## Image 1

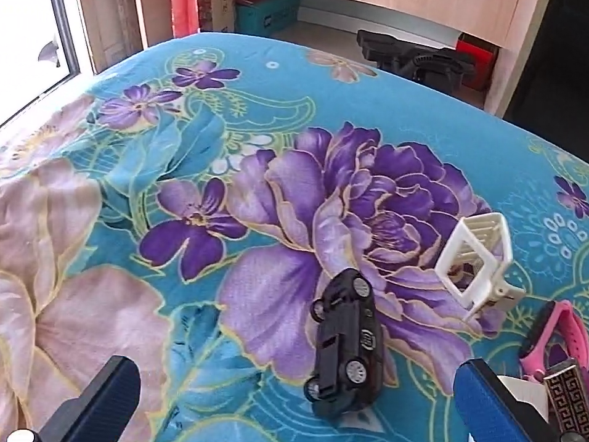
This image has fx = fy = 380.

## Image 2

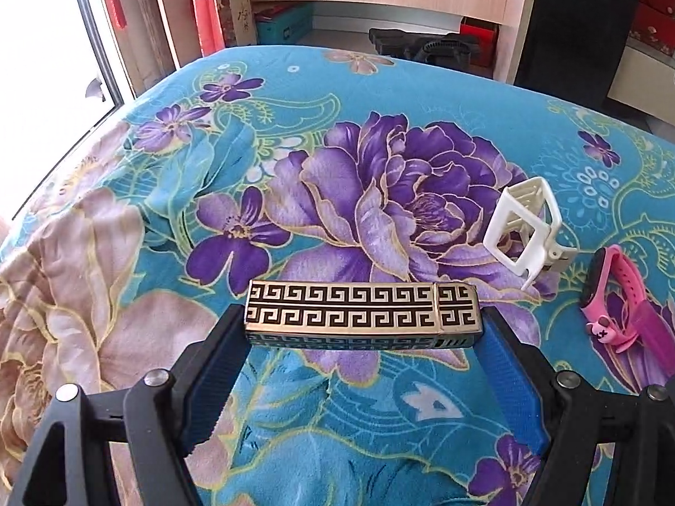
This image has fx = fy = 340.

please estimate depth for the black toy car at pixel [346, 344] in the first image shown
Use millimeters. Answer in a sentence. Along the camera's viewing axis, the black toy car at pixel [346, 344] in the first image shown is 162mm out.
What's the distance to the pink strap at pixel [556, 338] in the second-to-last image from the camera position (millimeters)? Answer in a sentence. From where the picture was taken, the pink strap at pixel [556, 338] in the second-to-last image is about 194mm away.
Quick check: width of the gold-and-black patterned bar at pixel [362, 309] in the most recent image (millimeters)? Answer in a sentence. The width across the gold-and-black patterned bar at pixel [362, 309] in the most recent image works out to 23mm.
